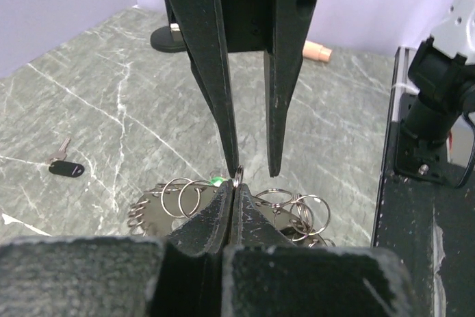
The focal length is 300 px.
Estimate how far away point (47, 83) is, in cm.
55.5
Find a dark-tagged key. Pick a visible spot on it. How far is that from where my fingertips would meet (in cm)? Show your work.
Where the fingertips would meet: pixel (236, 189), depth: about 14.9 cm
Dark-tagged key: pixel (62, 168), depth: about 41.1 cm
Forward = object depth - fingertip depth = 41.1 - 14.9 = 26.2 cm
Right of the fingertips: about -25.5 cm
Down from the fingertips: about 0.2 cm
Straight-line distance = sqrt(forward^2 + right^2 + down^2) = sqrt(26.2^2 + (-25.5)^2 + 0.2^2) = 36.6 cm
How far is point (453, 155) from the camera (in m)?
0.433
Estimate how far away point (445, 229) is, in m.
0.351
